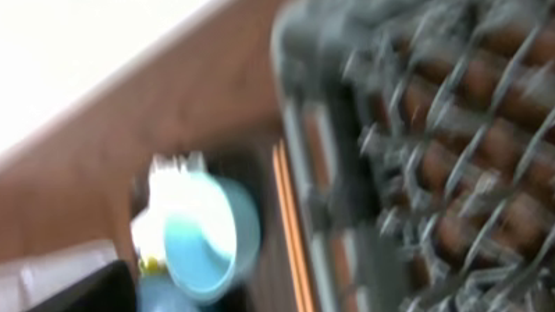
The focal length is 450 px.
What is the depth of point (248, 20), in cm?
48.9
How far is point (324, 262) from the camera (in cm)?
29.9
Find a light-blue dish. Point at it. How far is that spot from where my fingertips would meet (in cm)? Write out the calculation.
Where the fingertips would meet: pixel (330, 297), depth ≈ 9.5 cm
Light-blue dish: pixel (213, 230), depth ≈ 50.1 cm
Forward = object depth − fingertip depth = 50.1 − 9.5 = 40.6 cm
Right of the fingertips ≈ -13.0 cm
Down from the fingertips ≈ 7.5 cm
Straight-line distance = √(forward² + right² + down²) = √(40.6² + (-13.0)² + 7.5²) = 43.3 cm
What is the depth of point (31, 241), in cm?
80.8
